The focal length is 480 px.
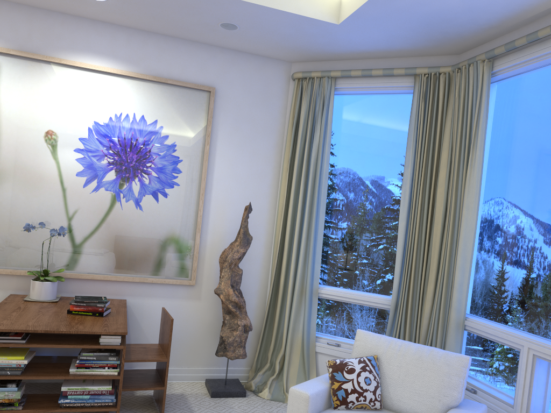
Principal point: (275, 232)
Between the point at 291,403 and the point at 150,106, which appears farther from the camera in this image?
the point at 150,106

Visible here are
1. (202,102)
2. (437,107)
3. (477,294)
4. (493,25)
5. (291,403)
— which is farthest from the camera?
(202,102)

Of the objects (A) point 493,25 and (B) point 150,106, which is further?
(B) point 150,106

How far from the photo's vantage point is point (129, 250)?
339cm

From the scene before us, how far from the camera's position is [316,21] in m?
2.88

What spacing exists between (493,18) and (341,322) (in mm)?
2152

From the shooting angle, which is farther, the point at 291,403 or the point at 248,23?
the point at 248,23

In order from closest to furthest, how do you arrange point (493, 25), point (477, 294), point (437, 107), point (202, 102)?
1. point (493, 25)
2. point (477, 294)
3. point (437, 107)
4. point (202, 102)

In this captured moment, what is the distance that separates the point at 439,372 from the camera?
2393mm

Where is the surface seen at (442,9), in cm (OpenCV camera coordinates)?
(90, -119, 255)

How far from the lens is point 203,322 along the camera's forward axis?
3.60m

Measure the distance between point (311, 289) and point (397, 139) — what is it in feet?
4.08

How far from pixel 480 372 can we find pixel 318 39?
231cm

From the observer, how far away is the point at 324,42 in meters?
3.21

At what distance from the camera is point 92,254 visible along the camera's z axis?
3318mm

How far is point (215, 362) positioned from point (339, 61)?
245 cm

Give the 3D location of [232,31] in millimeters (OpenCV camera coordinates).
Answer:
(-289, -1340, 3180)

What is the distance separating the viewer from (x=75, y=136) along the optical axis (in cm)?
324

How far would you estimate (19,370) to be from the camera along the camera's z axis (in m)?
2.41

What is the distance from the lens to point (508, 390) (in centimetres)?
254

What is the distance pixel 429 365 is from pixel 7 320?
2214mm

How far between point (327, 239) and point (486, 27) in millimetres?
1712

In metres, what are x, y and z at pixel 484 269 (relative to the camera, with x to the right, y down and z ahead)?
(1.26, 0.22, 2.87)
